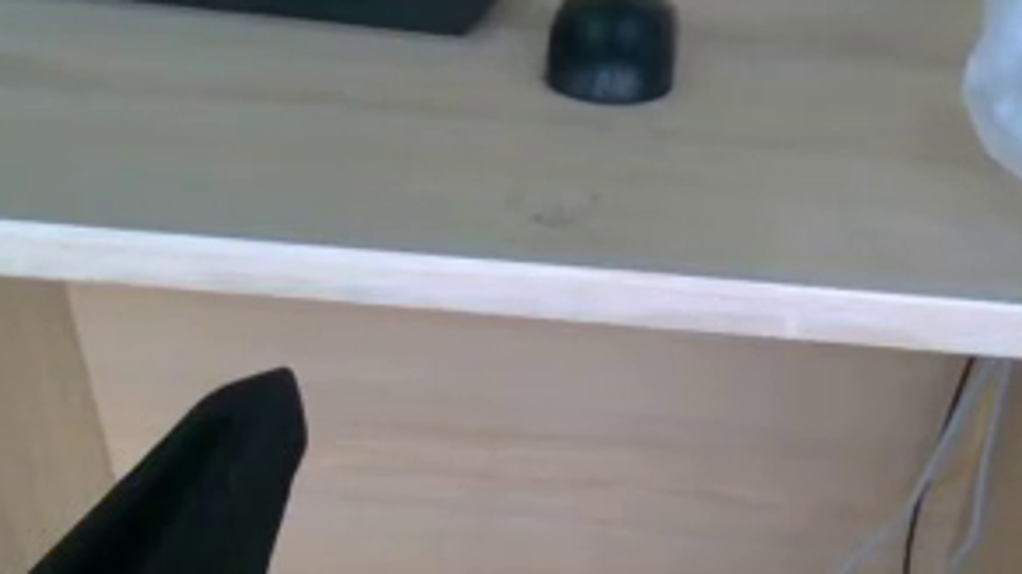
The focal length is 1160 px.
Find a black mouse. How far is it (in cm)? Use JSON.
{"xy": [614, 40], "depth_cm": 44.3}
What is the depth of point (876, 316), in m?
0.355
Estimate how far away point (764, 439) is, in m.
0.927
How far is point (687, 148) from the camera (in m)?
0.418
